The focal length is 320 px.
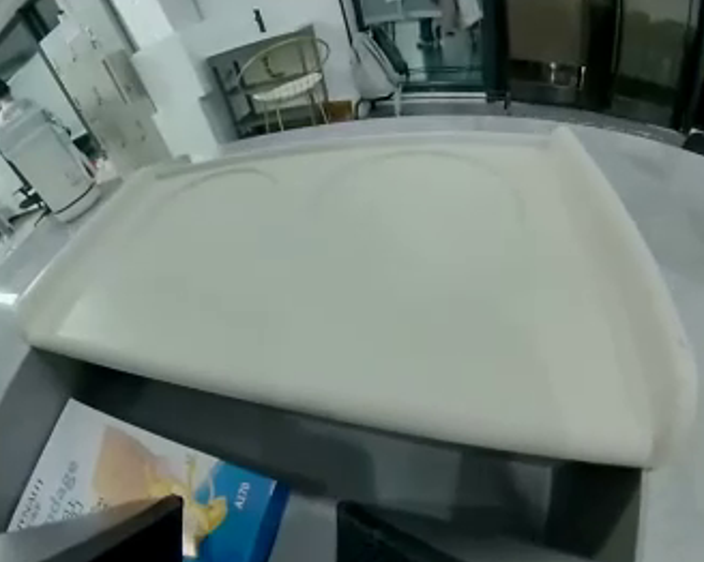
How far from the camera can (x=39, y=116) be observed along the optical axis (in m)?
0.303

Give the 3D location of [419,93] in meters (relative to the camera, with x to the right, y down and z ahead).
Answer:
(0.570, -1.462, 2.537)

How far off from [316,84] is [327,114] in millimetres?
708

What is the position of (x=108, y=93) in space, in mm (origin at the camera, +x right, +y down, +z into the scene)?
(-1839, -1667, 2088)

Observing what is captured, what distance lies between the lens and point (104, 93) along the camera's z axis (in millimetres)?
2091

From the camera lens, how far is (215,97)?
2144 millimetres

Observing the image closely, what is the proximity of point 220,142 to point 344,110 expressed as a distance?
953 mm

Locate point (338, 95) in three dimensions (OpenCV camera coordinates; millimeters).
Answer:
(-50, -1364, 2352)

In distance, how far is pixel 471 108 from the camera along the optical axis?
7.751 feet

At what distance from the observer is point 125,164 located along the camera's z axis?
2.585m

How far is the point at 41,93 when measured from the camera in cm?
264.8

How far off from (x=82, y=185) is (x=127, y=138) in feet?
9.057

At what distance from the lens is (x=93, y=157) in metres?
3.215

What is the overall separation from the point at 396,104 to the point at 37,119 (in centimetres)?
228.3

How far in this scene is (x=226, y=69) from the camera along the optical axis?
2.114 metres

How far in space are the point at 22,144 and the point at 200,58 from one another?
221.1cm

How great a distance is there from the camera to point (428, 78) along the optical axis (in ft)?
8.094

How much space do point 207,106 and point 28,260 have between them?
89.75 inches
